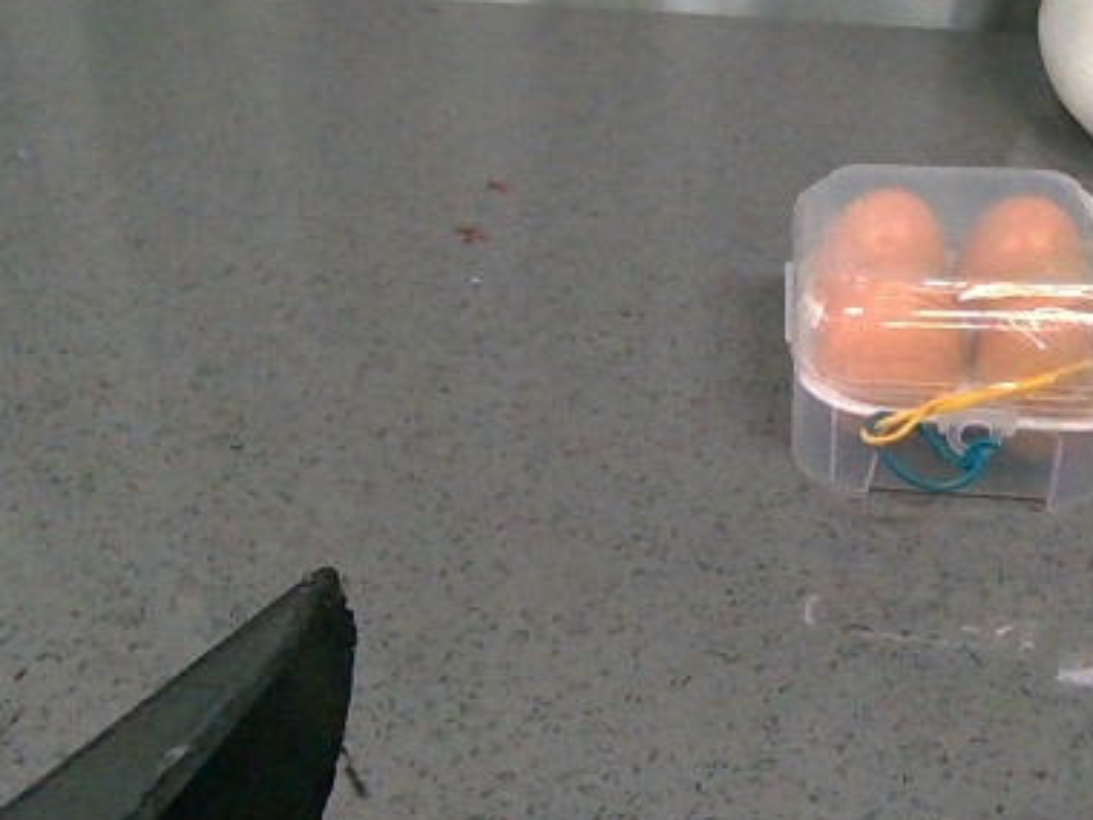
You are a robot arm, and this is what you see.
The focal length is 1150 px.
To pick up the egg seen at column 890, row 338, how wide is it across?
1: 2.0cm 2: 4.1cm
2
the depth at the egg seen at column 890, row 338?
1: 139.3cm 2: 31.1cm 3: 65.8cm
2
